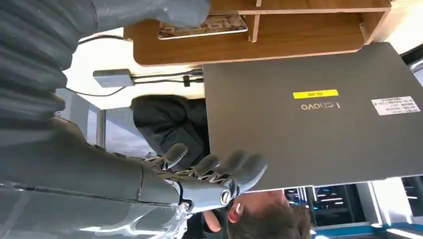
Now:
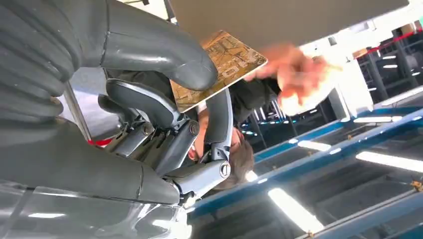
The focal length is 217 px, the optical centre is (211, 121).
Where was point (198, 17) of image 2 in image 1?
[229, 119]
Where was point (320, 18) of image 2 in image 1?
[365, 153]
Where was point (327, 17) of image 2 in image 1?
[373, 154]
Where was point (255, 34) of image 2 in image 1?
[286, 153]
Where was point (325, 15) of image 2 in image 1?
[371, 152]
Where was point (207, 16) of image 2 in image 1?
[239, 120]
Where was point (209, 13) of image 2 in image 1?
[241, 118]
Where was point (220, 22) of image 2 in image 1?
[251, 130]
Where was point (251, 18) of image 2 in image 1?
[285, 134]
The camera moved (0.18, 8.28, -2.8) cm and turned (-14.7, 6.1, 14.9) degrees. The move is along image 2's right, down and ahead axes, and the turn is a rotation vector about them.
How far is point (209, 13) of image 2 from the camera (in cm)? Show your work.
Match in image 1: (241, 118)
Lens distortion: small
With the camera's turn undone = (241, 118) rotated by (14.7, -6.1, -14.9) degrees = (209, 57)
Disparity in y = 57 - 13 = 44 px
Pixels from centre = 57 - 121 = -64 px
Depth = (focal length · move down - pixels from centre · move ahead) / disparity = (217 · 8.28 - (-64) · (-2.8)) / 44 = (1796.76 - 179.2) / 44 = 1617.56 / 44 = 36.8 cm
